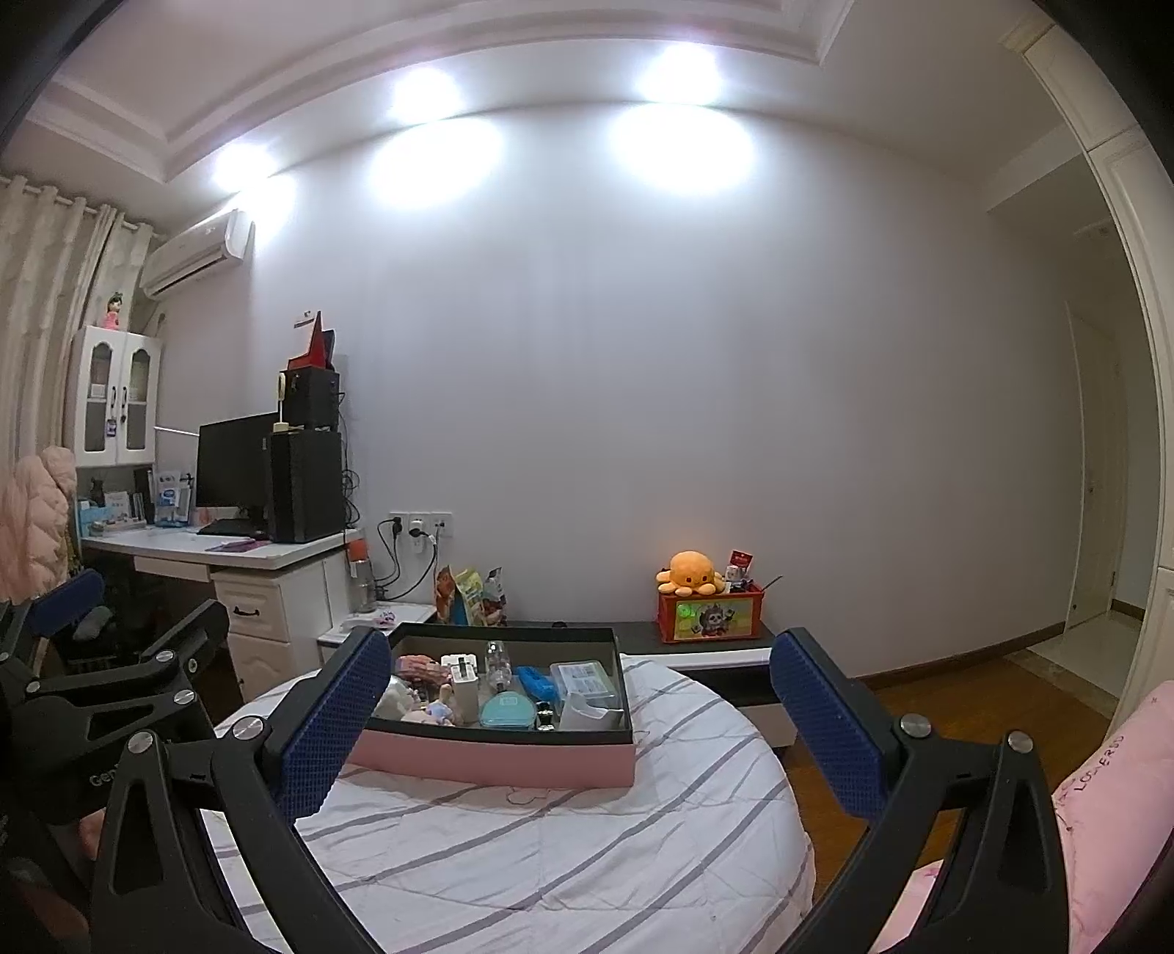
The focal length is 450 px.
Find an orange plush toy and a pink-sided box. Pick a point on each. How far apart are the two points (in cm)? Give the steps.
Orange plush toy: at (690, 574), depth ≈ 134.5 cm
Pink-sided box: at (470, 753), depth ≈ 31.8 cm
Difference across the image ≈ 43.1 cm
Depth difference = 134.5 − 31.8 = 102.7 cm
Total distance = √(difference across the image² + depth difference²) = √(43.1² + 102.7²) = 111.4 cm
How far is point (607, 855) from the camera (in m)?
0.239
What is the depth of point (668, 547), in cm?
154.3
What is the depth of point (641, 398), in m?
1.505
